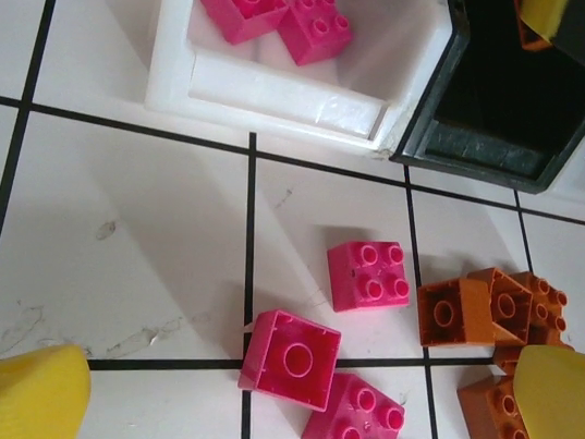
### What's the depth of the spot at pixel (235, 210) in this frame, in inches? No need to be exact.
about 8 inches

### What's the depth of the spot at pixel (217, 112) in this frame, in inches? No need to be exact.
about 7 inches

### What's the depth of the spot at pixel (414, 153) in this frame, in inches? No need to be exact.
about 9 inches

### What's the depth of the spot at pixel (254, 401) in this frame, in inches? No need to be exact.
about 7 inches

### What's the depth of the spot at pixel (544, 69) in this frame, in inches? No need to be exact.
about 11 inches

